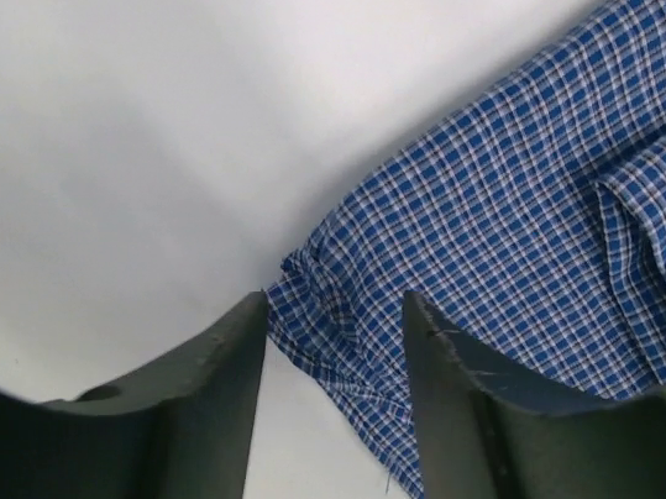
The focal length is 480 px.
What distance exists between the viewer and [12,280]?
0.187 meters

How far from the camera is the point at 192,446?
76 millimetres

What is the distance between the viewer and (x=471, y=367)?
8.7 centimetres

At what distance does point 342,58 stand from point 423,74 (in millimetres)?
28

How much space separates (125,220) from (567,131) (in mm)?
161

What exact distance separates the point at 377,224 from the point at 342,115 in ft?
0.133

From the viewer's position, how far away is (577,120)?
16.1cm

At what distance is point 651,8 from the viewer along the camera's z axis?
0.151 meters

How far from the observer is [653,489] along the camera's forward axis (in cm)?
3.8

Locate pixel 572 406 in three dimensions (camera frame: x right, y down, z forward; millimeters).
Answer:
(31, 21, 63)

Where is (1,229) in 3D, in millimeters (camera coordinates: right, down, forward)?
(-125, -8, 182)

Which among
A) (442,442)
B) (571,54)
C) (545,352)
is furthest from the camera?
(545,352)

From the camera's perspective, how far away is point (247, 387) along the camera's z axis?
119 mm

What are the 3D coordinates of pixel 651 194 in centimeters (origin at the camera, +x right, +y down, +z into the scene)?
(10.3, -1.8, 15.3)

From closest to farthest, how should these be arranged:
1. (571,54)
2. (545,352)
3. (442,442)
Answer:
(442,442), (571,54), (545,352)

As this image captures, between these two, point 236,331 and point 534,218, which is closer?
point 236,331

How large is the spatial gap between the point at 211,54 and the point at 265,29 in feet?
0.067

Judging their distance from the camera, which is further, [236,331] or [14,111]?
[14,111]

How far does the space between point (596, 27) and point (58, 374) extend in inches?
9.30

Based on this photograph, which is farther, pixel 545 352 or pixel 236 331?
pixel 545 352

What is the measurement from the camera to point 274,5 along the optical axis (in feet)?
0.529

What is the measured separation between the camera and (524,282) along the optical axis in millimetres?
178

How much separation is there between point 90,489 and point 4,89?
0.168 metres
